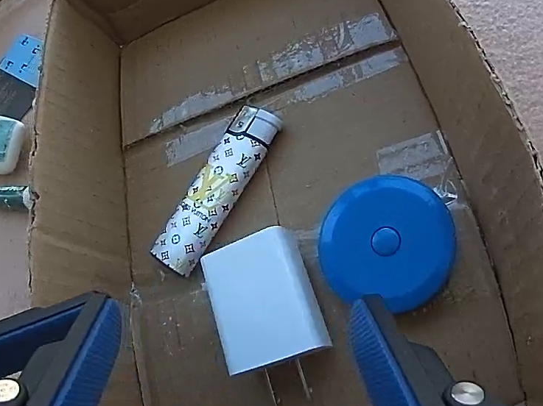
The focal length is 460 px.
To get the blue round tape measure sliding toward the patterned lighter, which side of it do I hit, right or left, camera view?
Right

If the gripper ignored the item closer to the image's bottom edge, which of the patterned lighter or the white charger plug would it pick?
The patterned lighter

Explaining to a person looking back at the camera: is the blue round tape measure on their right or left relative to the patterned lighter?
Left

